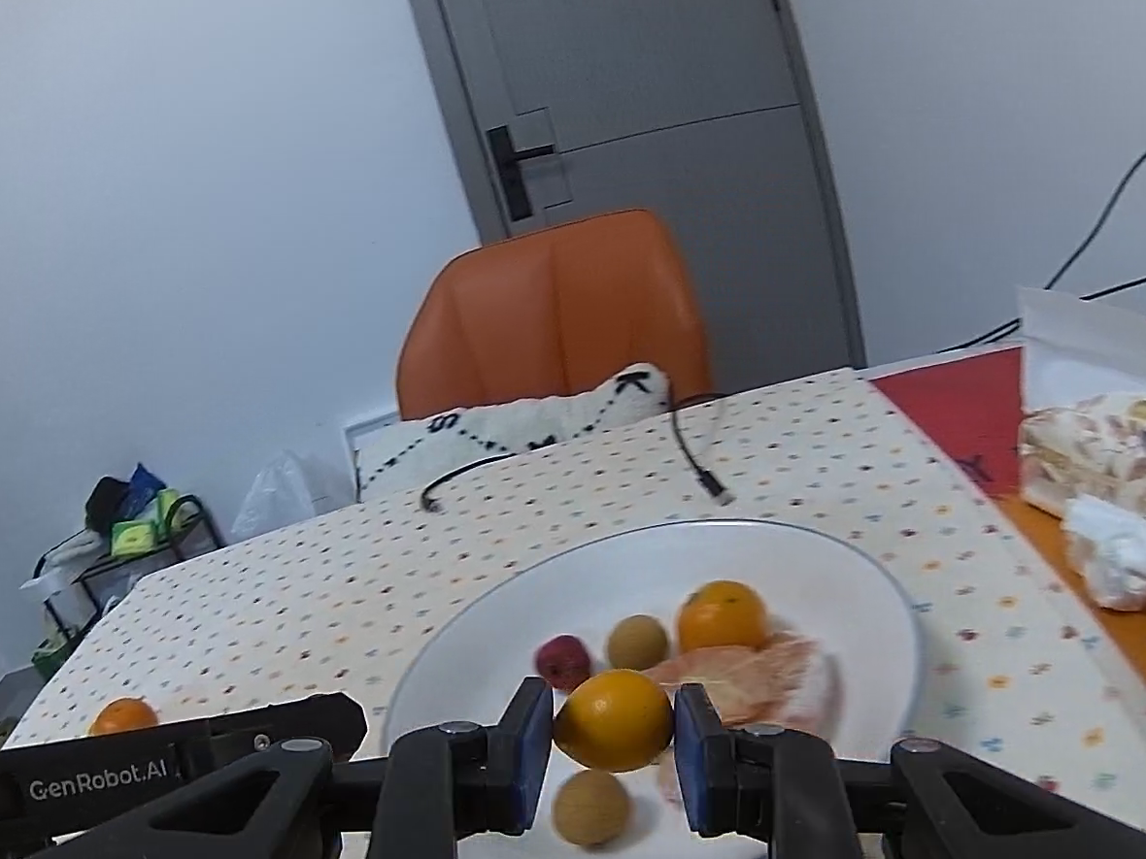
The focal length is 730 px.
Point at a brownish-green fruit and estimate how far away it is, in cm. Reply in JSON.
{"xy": [637, 643], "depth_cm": 30.5}
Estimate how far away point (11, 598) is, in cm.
194.0
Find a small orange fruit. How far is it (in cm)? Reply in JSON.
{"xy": [616, 721], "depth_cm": 12.8}
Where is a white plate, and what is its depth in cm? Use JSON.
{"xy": [826, 589], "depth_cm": 29.6}
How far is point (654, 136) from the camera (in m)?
1.58
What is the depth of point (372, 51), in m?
1.43
